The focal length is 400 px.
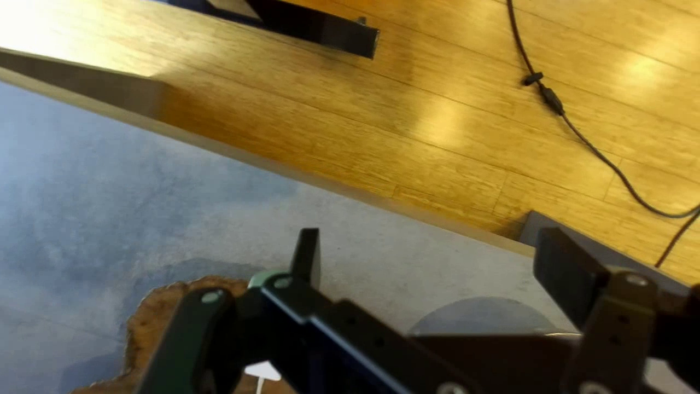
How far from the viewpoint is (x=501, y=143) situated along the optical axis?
1.13 m

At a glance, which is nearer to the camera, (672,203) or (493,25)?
(493,25)

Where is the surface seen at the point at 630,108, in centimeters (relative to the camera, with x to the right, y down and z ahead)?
(77.5, -25.1, 112.0)

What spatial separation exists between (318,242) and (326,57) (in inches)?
39.25

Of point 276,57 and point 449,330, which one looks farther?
point 276,57

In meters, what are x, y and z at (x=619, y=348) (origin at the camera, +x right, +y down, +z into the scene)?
(0.055, 0.031, 0.082)

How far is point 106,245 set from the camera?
0.40 meters

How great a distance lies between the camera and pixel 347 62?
1.07m

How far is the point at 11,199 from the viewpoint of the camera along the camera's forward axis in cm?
39.1

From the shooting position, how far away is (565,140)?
1.14 meters

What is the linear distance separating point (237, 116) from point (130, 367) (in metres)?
0.80

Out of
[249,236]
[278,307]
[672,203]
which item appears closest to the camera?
[278,307]

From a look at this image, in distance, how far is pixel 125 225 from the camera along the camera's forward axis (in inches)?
15.74

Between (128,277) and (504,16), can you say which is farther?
(504,16)

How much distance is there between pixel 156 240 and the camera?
404 millimetres

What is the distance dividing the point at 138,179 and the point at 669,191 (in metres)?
1.39

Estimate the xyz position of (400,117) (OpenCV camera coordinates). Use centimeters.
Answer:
(13.2, -22.2, 110.4)

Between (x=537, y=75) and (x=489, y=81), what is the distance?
13.1cm

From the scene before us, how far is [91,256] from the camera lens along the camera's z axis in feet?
1.33

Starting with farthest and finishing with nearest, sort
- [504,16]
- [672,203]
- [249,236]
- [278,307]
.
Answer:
[672,203] > [504,16] > [249,236] > [278,307]

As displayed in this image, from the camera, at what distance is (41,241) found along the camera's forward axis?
401mm

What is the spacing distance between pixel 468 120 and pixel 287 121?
501 mm

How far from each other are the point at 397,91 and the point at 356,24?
0.754 ft
